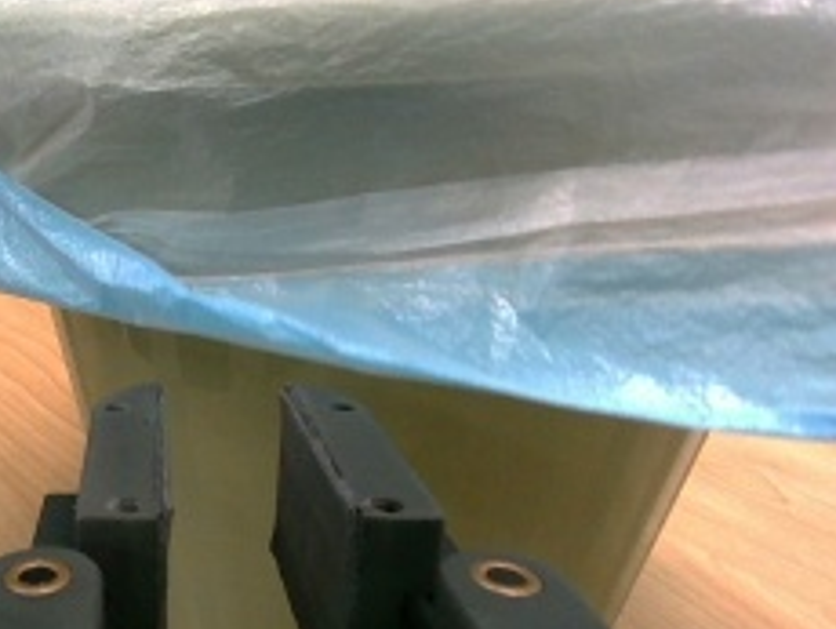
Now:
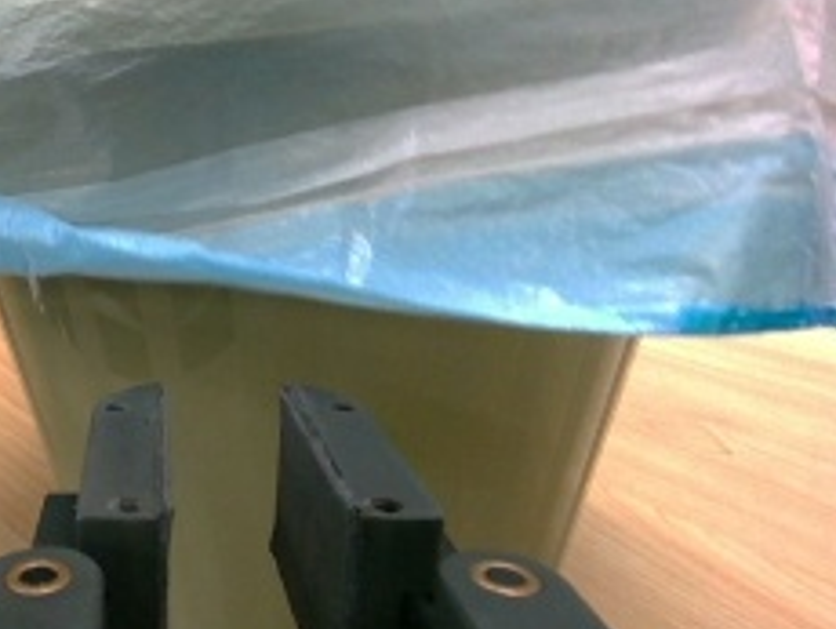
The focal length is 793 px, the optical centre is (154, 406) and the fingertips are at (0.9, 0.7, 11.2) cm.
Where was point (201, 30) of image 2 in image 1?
[358, 65]
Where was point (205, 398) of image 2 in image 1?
[254, 428]
